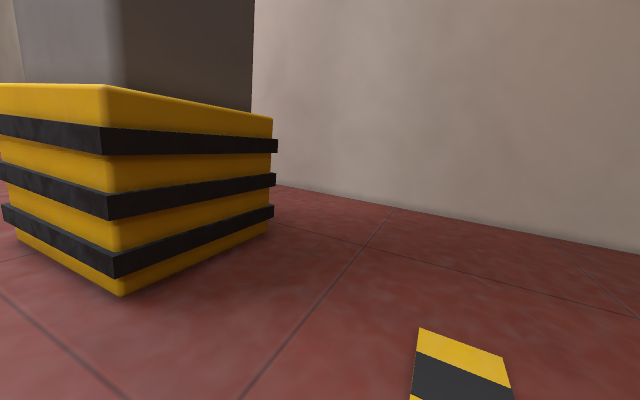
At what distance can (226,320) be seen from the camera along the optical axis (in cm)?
42.0

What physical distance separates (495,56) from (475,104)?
188mm

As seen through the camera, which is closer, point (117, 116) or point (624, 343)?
point (117, 116)

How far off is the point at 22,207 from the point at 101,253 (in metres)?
0.33

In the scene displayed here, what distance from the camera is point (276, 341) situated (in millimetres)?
388

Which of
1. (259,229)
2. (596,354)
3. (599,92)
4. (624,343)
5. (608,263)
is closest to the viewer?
(596,354)

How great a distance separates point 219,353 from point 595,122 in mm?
1393

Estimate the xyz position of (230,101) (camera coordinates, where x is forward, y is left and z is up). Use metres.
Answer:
(0.626, 0.219, 0.241)

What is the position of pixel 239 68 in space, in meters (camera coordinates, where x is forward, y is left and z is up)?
(0.632, 0.199, 0.325)

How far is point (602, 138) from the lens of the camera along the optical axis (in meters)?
0.94

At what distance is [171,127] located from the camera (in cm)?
46.3

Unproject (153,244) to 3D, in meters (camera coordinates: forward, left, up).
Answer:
(0.464, 0.302, -0.081)

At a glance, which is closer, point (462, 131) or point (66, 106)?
point (66, 106)

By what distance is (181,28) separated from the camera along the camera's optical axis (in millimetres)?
486

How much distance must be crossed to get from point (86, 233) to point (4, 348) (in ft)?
0.58

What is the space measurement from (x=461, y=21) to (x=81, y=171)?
1364 mm

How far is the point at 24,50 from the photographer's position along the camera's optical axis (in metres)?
0.51

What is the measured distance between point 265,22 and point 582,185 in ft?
5.55

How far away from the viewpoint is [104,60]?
0.41 metres

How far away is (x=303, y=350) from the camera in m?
0.38

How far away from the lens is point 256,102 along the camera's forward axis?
1.56 m

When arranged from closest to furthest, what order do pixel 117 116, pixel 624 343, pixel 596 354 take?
pixel 117 116
pixel 596 354
pixel 624 343
